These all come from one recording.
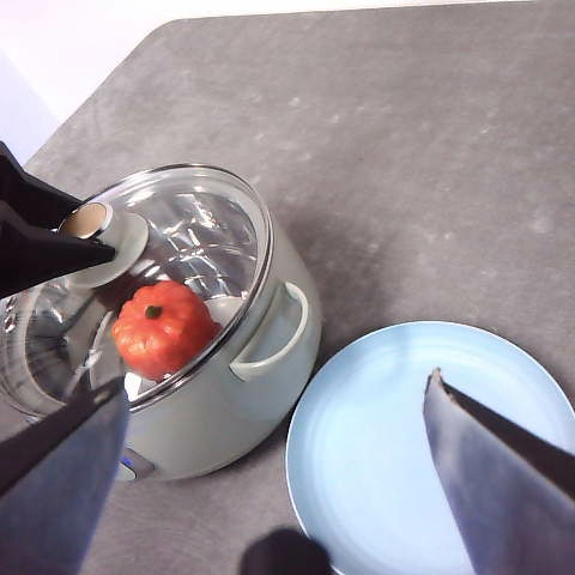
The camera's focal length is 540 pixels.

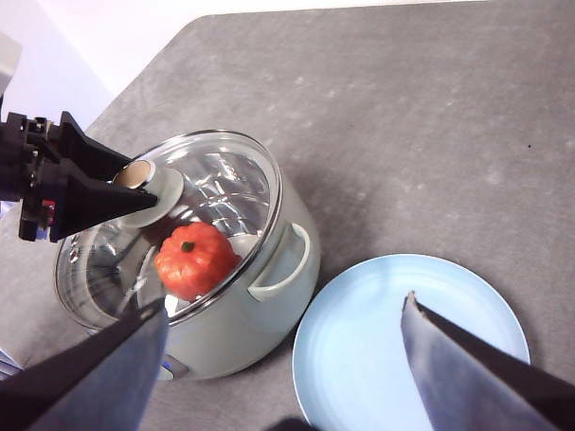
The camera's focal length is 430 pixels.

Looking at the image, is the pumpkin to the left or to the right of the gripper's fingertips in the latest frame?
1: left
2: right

1: left

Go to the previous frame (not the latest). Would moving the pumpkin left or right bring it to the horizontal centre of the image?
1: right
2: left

1: right

